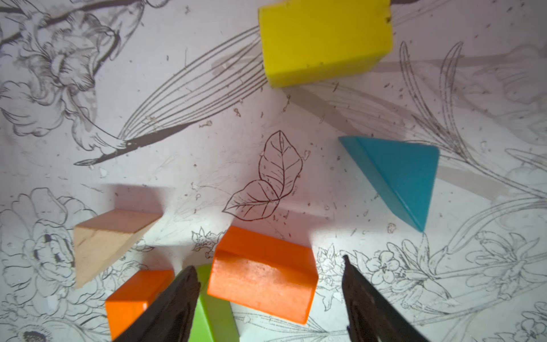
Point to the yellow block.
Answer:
(322, 39)

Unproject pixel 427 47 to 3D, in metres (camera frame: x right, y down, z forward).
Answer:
(0.094, -0.066, 0.113)

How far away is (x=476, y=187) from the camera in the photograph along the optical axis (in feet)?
0.39

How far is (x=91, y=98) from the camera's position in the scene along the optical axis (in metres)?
0.14

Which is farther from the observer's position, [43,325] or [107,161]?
[43,325]

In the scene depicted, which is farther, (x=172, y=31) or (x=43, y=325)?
(x=43, y=325)

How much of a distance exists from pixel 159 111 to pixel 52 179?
10.4 centimetres

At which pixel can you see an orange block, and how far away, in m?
(264, 275), 0.108 m

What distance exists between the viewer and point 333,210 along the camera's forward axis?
13.0 cm

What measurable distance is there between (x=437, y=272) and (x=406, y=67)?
0.408 feet

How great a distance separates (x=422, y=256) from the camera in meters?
0.13

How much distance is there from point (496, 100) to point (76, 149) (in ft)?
0.92

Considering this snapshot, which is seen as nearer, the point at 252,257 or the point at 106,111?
the point at 252,257

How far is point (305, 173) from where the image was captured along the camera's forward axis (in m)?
0.13

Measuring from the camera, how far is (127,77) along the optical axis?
13.4 cm

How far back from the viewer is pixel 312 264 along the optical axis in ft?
0.38

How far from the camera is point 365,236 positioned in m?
0.13

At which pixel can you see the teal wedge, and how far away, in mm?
(396, 174), 95 mm

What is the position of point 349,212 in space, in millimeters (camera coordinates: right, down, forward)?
(54, 28, 129)

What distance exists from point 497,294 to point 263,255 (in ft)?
0.51
